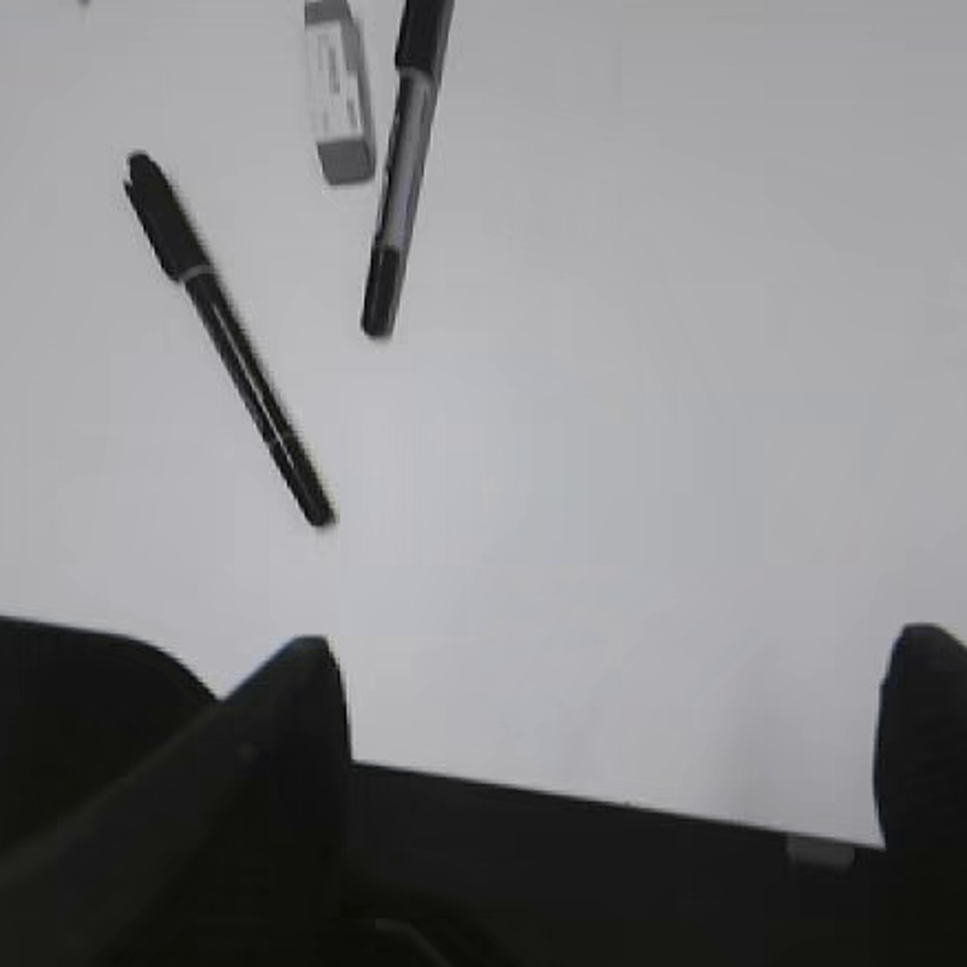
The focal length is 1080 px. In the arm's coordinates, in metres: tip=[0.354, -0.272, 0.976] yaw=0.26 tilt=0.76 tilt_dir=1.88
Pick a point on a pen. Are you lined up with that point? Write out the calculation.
Pen: pixel (177, 252)
Where the gripper would land if lowered straight down: (633, 806)
Offset right in the picture ≈ -0.141 m
Offset up in the picture ≈ 0.168 m
Picture right, in the arm's axes = (cos(yaw), sin(yaw)) = (cos(0.26), sin(0.26)) = (0.966, 0.257)
Picture up, in the arm's axes = (-sin(yaw), cos(yaw)) = (-0.257, 0.966)
Move = offset right × picture right + offset up × picture up = -0.141 × (0.966, 0.257) + 0.168 × (-0.257, 0.966) = (-0.179, 0.126) m
Goal = tip + move = (0.354, -0.272) + (-0.179, 0.126) = (0.175, -0.146) m
Length of the move = √((-0.179)² + 0.126²) = 0.219 m
Lined up (within 0.02 m)? 0.219 ≥ 0.02, so no
